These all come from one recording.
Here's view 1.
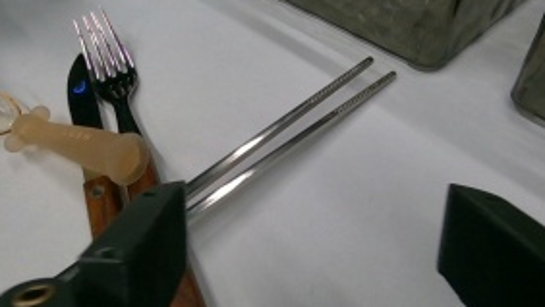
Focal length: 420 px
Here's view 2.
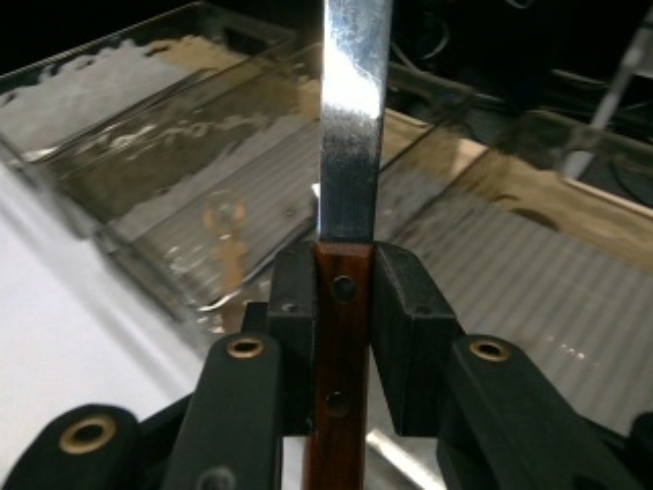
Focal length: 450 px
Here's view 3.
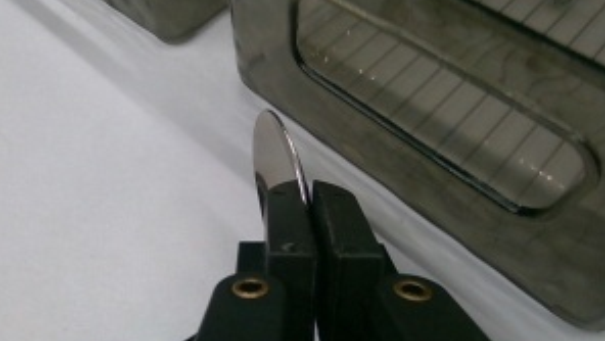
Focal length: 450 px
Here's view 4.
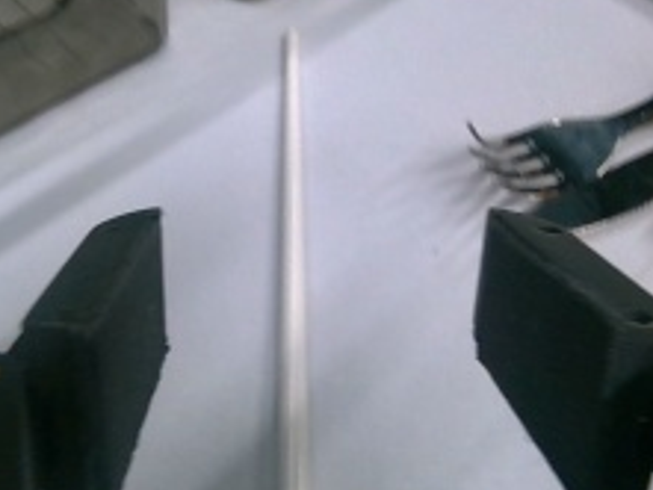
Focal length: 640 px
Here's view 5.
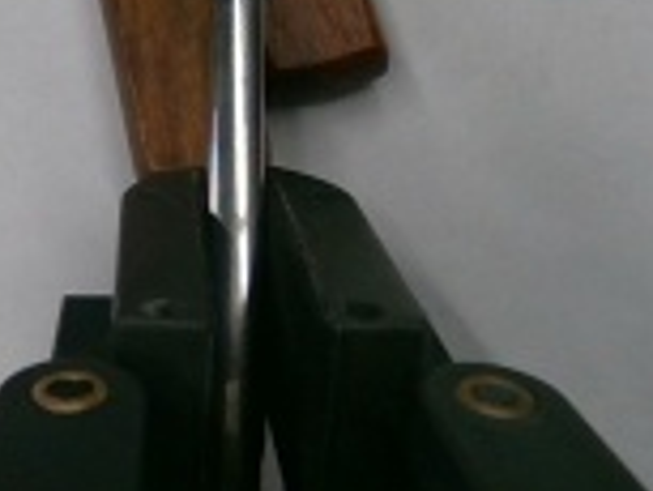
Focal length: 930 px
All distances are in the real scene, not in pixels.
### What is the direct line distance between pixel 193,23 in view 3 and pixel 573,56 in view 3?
5.9 inches

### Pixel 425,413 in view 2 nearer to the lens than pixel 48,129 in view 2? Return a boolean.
true

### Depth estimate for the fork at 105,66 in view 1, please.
9.2 inches

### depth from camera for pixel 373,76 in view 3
7.2 inches

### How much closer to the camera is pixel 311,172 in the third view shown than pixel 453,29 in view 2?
57.6 inches

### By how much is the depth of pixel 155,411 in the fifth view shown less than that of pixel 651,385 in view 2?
7.3 inches

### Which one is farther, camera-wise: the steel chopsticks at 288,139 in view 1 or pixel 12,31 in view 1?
pixel 12,31 in view 1

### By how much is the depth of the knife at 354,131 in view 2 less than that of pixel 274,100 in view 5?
1.0 inches

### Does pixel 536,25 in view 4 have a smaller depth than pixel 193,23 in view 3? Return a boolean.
false

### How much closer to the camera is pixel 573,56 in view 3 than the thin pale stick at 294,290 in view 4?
3.1 inches

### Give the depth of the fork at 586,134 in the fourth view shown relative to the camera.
8.1 inches

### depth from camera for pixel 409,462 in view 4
5.8 inches

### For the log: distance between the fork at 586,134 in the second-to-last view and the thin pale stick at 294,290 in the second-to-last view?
4.3 inches

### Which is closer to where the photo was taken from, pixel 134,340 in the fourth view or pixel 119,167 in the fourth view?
pixel 134,340 in the fourth view

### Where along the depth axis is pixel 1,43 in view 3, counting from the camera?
7.7 inches

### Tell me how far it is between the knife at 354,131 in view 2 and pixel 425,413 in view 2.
2.2 inches

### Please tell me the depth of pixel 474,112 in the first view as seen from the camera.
7.1 inches

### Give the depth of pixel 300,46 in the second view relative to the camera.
16.6 inches

